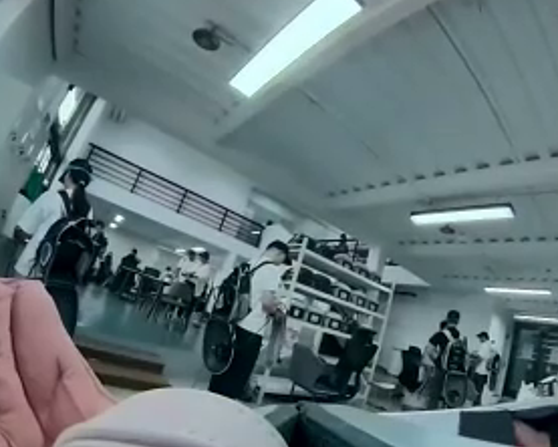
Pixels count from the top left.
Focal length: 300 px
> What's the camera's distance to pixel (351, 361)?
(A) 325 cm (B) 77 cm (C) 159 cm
(A) 325 cm
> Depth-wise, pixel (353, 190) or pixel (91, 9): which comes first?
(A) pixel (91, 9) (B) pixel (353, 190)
(A) pixel (91, 9)
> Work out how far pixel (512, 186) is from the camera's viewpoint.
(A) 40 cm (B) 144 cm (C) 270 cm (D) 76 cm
(C) 270 cm
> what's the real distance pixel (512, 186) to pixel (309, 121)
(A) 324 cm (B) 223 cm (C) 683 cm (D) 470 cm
(B) 223 cm
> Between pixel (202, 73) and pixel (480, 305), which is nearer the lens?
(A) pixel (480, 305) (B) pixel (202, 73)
(B) pixel (202, 73)
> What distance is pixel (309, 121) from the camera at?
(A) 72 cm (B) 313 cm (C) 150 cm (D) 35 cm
(B) 313 cm
